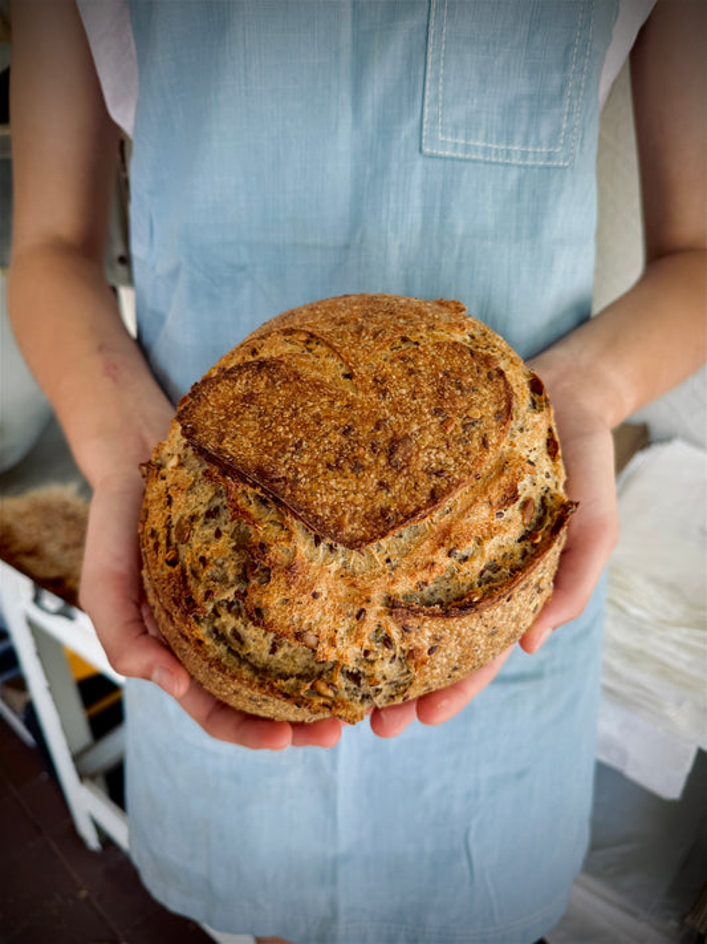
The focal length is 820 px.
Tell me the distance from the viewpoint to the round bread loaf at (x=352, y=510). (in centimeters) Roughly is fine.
36
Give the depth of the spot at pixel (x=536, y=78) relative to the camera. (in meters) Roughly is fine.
0.44
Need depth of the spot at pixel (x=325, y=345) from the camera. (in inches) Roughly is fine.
15
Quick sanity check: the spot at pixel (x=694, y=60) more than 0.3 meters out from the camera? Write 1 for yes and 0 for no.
1
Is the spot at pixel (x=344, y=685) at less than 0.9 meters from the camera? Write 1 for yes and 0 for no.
1
